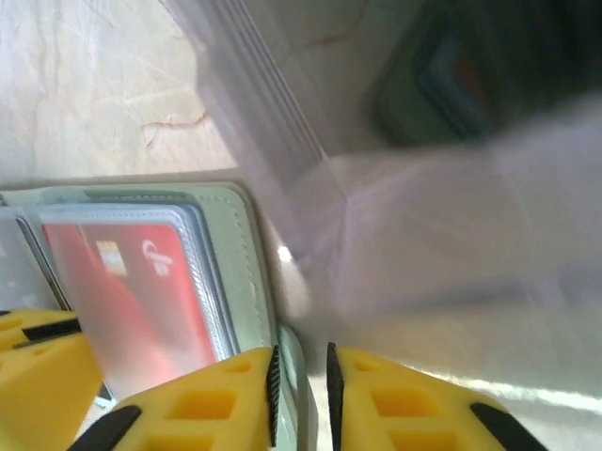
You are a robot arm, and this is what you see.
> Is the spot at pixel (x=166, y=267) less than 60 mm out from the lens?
No.
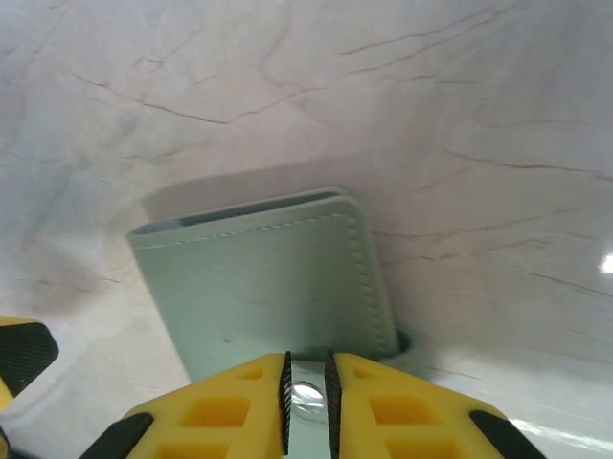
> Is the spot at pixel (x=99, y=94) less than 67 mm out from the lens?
No.
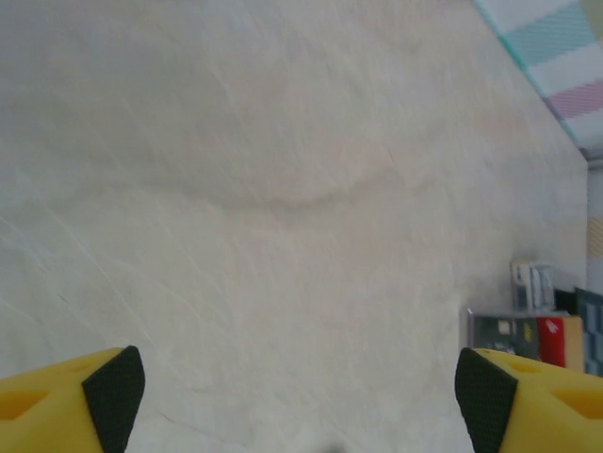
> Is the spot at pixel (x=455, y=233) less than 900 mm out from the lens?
Yes.
